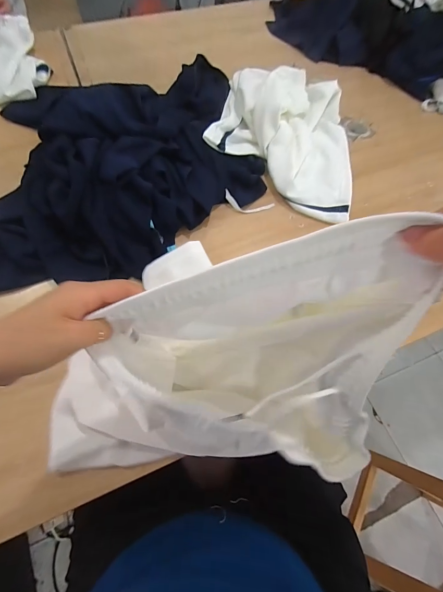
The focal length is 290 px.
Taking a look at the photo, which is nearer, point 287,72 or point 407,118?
point 287,72

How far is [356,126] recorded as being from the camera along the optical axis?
0.719m

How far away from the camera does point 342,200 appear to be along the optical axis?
1.981 feet

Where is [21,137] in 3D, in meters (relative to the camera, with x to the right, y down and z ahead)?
(-0.440, -0.349, 0.637)

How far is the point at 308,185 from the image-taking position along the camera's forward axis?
61.4 cm

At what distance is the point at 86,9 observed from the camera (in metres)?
1.696

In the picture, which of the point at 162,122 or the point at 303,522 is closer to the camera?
the point at 303,522

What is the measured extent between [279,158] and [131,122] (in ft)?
0.991

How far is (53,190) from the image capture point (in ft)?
1.613

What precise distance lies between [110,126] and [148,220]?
0.620 ft

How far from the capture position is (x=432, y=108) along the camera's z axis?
0.764 meters

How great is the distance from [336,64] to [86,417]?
1.073m

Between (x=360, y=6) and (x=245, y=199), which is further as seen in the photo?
(x=360, y=6)

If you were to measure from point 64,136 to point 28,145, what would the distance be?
212 millimetres

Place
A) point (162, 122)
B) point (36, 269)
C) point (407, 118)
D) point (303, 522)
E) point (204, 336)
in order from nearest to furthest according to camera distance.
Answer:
point (204, 336) → point (303, 522) → point (36, 269) → point (162, 122) → point (407, 118)

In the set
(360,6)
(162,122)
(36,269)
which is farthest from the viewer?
(360,6)

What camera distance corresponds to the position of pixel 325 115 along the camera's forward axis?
2.219ft

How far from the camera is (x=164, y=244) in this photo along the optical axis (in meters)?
0.546

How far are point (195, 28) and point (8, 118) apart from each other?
1.929ft

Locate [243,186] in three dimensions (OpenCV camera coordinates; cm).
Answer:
(4.6, -22.6, 59.6)

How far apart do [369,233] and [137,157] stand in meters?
0.464

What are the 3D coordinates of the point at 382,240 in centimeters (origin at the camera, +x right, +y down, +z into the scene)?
(10.9, -3.7, 19.6)

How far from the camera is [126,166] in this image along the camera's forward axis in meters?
0.507
